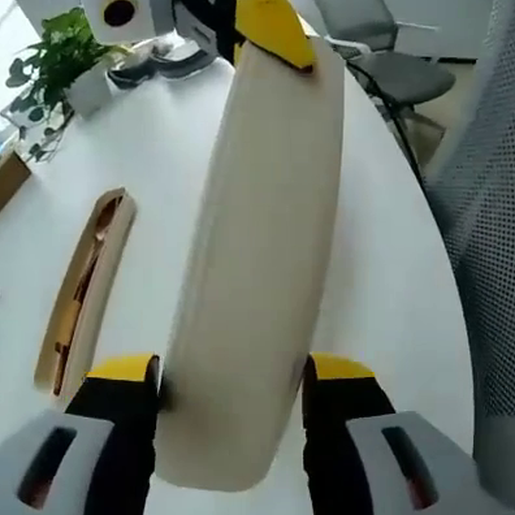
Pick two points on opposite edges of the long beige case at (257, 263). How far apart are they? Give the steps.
Physical size ≈ 5.1 cm
Endpoints: (191, 248), (323, 279)
Size in the image = √((323 − 191)² + (279 − 248)²) = 136 px
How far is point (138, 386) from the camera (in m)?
0.078
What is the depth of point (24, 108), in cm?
54.6
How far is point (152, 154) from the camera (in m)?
0.369
